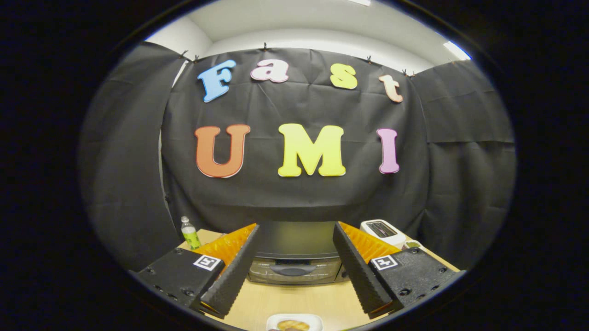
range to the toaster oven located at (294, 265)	0.279 m.
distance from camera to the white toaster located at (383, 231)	0.430 m.
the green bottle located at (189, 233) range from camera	0.372 m.
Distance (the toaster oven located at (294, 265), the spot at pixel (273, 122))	0.705 m.
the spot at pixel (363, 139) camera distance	0.771 m.
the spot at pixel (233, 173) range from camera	0.669 m.
